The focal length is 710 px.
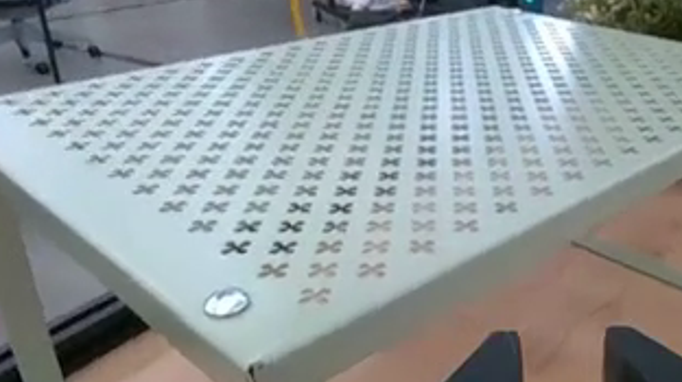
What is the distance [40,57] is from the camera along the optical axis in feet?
12.604

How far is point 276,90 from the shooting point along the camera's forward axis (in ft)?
0.950

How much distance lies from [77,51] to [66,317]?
12.564 ft

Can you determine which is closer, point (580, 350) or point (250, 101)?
point (250, 101)

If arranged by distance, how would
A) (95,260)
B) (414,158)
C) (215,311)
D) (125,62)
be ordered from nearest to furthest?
(215,311)
(95,260)
(414,158)
(125,62)

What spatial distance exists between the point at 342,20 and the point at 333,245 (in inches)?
169.82

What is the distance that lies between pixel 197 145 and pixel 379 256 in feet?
0.303

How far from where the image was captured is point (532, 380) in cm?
32.0

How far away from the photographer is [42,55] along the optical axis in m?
3.875

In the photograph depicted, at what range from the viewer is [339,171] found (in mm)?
215

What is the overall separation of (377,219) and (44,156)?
4.34 inches

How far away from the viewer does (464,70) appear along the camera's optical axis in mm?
314

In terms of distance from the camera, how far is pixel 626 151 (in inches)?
8.85

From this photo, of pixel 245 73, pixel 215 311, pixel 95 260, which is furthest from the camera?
pixel 245 73

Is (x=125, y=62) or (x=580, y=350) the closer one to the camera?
(x=580, y=350)

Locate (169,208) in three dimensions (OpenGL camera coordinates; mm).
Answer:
(-43, -5, -198)

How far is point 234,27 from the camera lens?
4.342 metres

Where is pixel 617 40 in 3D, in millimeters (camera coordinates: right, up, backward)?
(148, 82, -365)

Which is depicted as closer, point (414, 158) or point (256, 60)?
point (414, 158)

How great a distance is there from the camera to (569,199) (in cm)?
19.4

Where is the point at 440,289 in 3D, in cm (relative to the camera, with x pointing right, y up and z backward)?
(2.3, -2.3, -16.5)

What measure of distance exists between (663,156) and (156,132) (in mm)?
169

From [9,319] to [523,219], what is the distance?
0.238 metres
